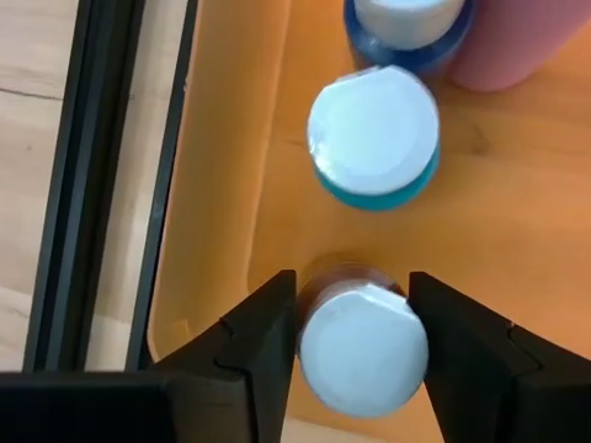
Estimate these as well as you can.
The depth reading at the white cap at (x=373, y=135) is 8 cm.
